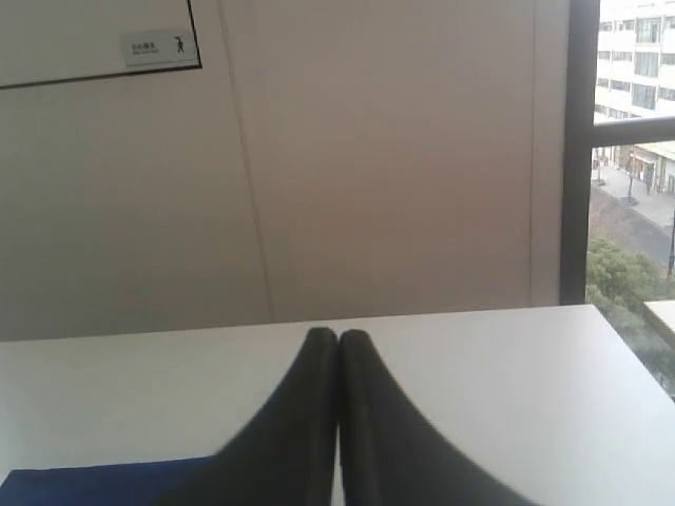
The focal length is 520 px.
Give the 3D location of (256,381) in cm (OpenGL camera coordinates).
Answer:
(-9.9, -18.7, -65.0)

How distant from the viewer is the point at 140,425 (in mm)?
595

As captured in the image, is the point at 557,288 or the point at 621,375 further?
the point at 557,288

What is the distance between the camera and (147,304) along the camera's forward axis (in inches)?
41.42

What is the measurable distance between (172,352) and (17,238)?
0.480 metres

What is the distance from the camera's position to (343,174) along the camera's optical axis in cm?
95.5

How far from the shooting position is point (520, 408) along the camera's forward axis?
0.547m

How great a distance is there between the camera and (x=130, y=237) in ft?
3.289

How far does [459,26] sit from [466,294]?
1.641 ft

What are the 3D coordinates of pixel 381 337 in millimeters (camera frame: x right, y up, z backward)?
(61, -146, -712)

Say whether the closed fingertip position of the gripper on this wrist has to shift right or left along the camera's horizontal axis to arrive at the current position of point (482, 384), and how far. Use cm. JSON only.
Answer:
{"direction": "right", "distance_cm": 16.6}

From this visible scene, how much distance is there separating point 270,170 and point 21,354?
490 mm

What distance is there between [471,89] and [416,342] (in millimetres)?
464

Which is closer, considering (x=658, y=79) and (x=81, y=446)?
(x=81, y=446)

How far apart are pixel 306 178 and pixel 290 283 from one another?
0.213m

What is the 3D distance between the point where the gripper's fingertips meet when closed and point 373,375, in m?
0.028

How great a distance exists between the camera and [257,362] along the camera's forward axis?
2.271ft

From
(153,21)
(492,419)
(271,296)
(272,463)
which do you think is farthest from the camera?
(271,296)

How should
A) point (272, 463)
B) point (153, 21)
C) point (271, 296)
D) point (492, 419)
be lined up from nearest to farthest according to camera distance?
1. point (272, 463)
2. point (492, 419)
3. point (153, 21)
4. point (271, 296)

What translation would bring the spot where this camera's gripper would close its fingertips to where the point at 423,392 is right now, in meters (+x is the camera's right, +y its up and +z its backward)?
(0.099, -0.151, -0.470)

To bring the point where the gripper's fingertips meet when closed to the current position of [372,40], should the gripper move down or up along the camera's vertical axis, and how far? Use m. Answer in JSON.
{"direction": "up", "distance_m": 0.349}

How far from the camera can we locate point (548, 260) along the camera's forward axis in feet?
3.343

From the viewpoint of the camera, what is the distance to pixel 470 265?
3.341 ft

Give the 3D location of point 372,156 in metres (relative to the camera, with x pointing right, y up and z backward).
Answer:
(0.066, 0.136, -0.943)

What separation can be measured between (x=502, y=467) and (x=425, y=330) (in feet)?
0.832

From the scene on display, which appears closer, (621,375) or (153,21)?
(621,375)

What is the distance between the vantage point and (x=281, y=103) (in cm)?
91.0
